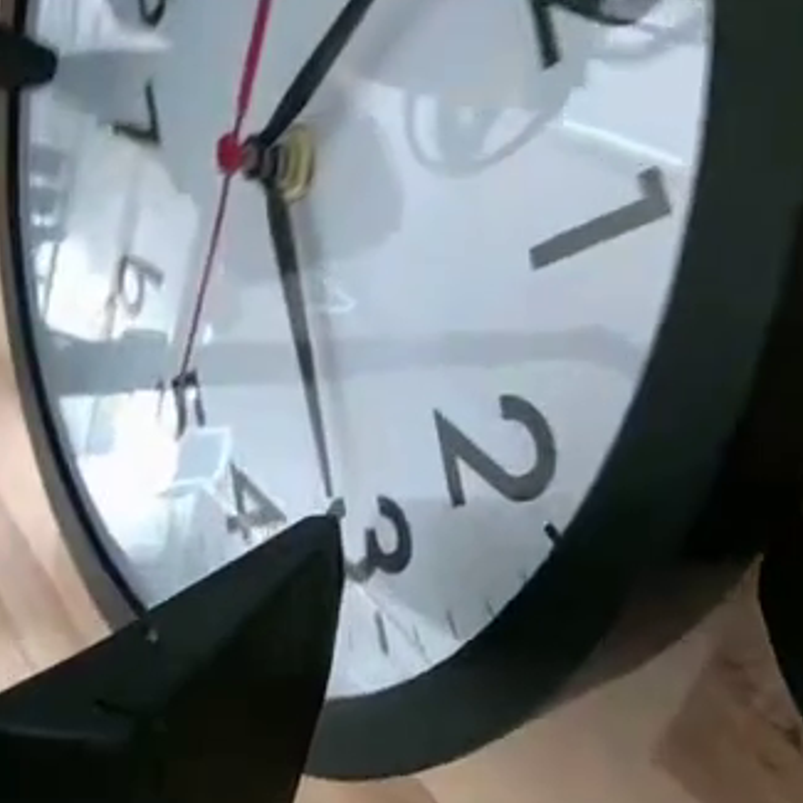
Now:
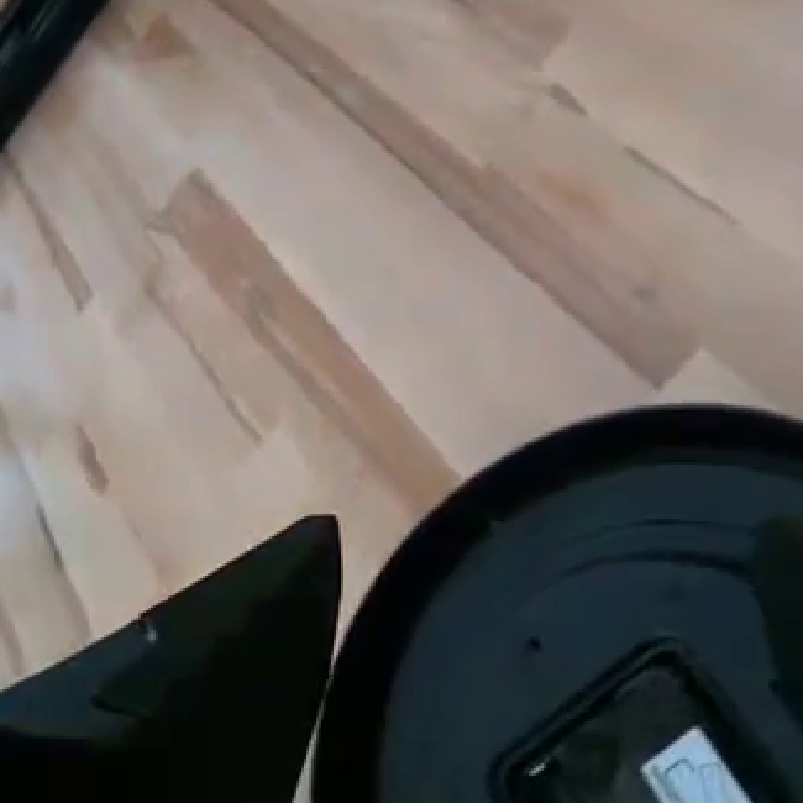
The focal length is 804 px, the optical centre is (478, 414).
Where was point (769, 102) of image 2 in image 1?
out of view
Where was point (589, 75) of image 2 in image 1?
out of view
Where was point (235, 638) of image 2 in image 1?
on the gripper
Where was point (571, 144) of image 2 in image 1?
out of view
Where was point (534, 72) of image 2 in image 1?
out of view
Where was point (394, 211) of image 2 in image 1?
out of view
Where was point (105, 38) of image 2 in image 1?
out of view
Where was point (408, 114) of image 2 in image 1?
out of view
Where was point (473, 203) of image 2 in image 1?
out of view
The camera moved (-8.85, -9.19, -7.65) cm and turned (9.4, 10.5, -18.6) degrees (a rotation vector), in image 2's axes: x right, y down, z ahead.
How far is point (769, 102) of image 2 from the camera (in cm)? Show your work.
In image 1: out of view, so can't triangulate
Depth by eye ≈ 26.5 cm
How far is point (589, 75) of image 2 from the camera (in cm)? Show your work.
In image 1: out of view, so can't triangulate
Depth by eye ≈ 30.5 cm
